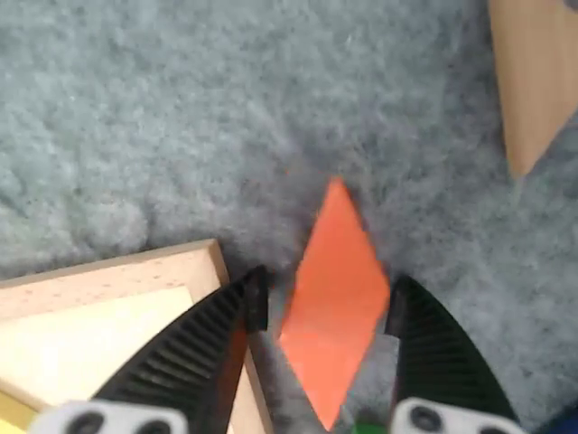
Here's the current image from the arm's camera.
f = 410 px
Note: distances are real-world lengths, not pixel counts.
What's the as-the-crow-flies distance from the point at 293,198 to the point at 261,80? Roughly is fine. -> approx. 0.03 metres
how far apart the point at 317,272 and the point at 386,223
Roughly is fine. -> approx. 0.02 metres
How far into the scene is the point at 261,80, counting from the camera? Roughly is fine. -> approx. 0.11 metres
For this image, determine the depth of the point at 403,354. Roughly is fine. -> approx. 0.09 metres
Could you estimate how far the point at 317,272 is from the camera? Roughly is fine. -> approx. 0.11 metres
